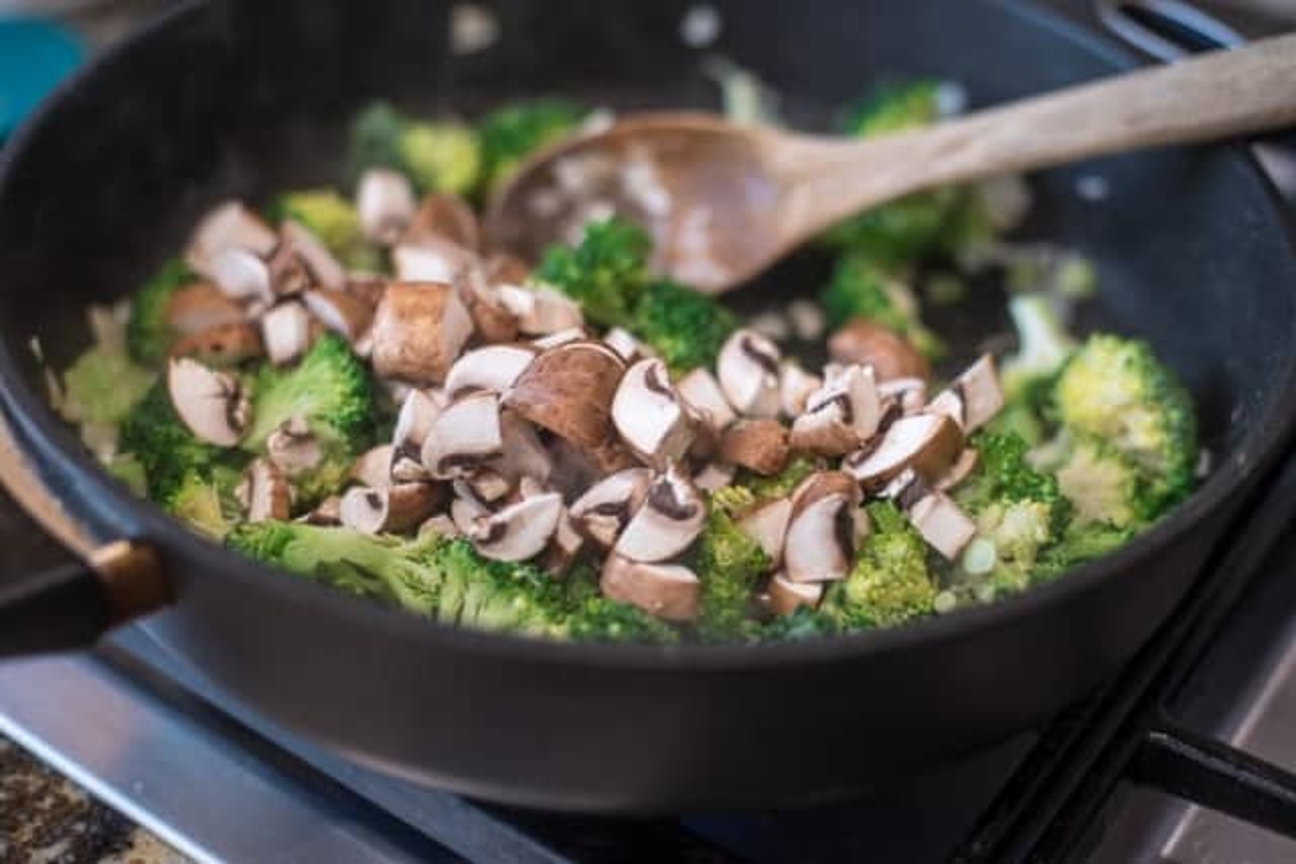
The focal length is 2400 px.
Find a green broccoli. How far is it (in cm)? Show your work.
Pixel: (1132, 413)
Opposite edges: (1080, 349), (1191, 490)
Size in the image = √((1191 − 1080)² + (490 − 349)²) = 179 px
True size ≈ 4.2 cm
Depth = focal length × true size / size in the image = 2400 × 4.2 / 179 = 56.3 cm
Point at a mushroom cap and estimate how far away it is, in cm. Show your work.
Pixel: (908, 450)
Opposite edges: (845, 470), (960, 432)
Size in the image = √((960 − 845)² + (470 − 432)²) = 121 px
True size ≈ 2.6 cm
Depth = focal length × true size / size in the image = 2400 × 2.6 / 121 = 51.6 cm
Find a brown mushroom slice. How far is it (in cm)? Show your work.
Pixel: (570, 393)
Opposite edges: (509, 389), (614, 395)
Size in the image = √((614 − 509)² + (395 − 389)²) = 105 px
True size ≈ 2.2 cm
Depth = focal length × true size / size in the image = 2400 × 2.2 / 105 = 50.3 cm
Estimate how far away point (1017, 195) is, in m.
0.65
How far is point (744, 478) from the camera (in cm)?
52.4
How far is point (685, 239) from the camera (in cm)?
62.9
